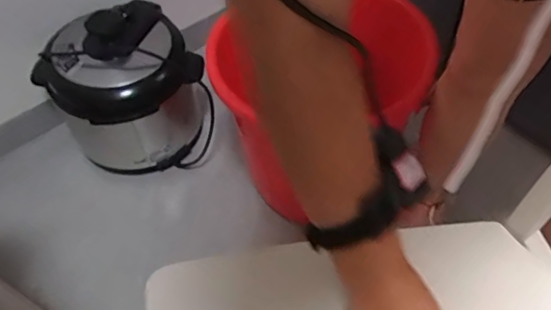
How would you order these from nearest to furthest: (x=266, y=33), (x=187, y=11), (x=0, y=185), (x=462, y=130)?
(x=266, y=33)
(x=462, y=130)
(x=0, y=185)
(x=187, y=11)

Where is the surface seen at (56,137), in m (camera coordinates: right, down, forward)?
(-0.467, -0.036, 1.123)

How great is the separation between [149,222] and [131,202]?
5.8 cm

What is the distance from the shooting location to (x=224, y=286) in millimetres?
455

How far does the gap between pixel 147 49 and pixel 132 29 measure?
0.05m

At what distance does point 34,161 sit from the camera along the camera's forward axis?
108.5 cm

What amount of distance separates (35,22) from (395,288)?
2.666 feet

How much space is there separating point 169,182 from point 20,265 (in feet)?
1.04

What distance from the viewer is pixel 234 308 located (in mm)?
443

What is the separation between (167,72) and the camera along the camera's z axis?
0.94 metres

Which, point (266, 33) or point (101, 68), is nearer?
point (266, 33)

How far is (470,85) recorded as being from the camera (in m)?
0.63

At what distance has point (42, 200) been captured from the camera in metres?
1.05

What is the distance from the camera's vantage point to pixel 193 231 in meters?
1.02

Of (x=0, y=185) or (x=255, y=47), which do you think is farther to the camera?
(x=0, y=185)

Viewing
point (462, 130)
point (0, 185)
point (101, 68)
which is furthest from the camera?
point (0, 185)

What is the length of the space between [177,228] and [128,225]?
0.10 m

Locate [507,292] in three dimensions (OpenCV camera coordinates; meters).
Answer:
(0.232, 0.137, 0.476)

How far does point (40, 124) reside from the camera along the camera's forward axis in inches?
44.20

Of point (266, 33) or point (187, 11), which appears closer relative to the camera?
point (266, 33)

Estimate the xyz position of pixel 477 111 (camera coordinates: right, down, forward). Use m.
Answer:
(0.252, -0.054, 0.611)

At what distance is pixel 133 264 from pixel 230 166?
27.1 cm

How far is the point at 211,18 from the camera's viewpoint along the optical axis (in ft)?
4.14
